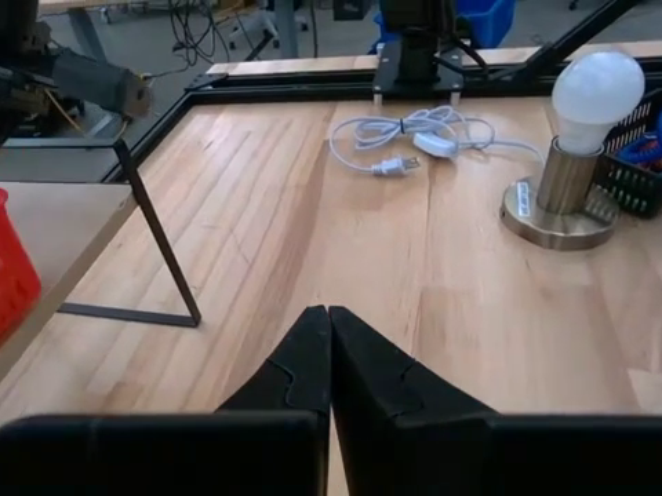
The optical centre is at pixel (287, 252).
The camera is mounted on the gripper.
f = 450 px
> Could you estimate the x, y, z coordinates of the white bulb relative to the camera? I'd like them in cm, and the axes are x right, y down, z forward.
[23.4, -12.6, 32.9]
